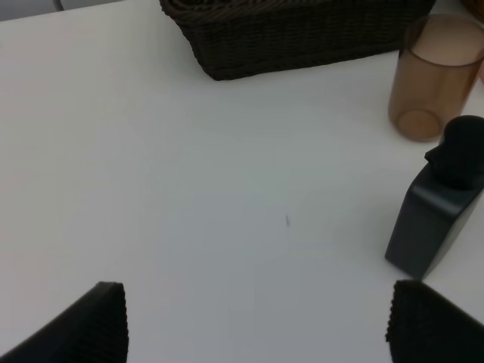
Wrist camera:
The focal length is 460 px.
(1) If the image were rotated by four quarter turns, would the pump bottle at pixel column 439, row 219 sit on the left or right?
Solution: Right.
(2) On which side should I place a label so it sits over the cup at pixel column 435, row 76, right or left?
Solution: Right.
